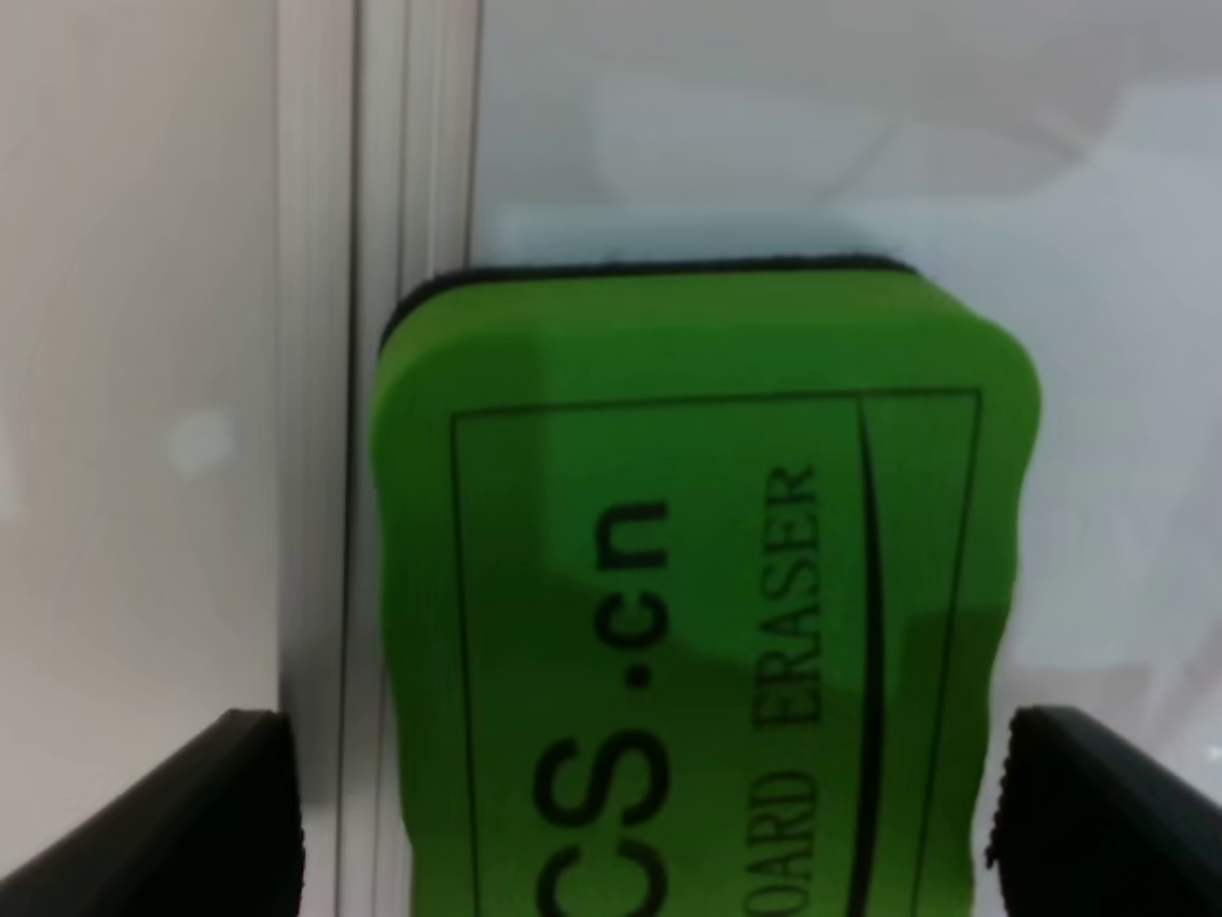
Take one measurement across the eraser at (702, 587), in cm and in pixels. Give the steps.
Physical size ≈ 5.7 cm
Opposite edges: (380, 587), (1012, 587)
Size in the image = 1012 - 380 = 632 px
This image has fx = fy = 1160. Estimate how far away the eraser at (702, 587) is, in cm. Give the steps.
Distance = focal length * physical size / size in the image = 1160 * 5.7 / 632 = 10.5 cm
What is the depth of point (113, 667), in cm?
12.3
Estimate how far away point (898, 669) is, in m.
0.11
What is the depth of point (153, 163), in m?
0.10
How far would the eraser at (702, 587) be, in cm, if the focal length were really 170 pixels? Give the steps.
Distance = focal length * physical size / size in the image = 170 * 5.7 / 632 = 1.5 cm
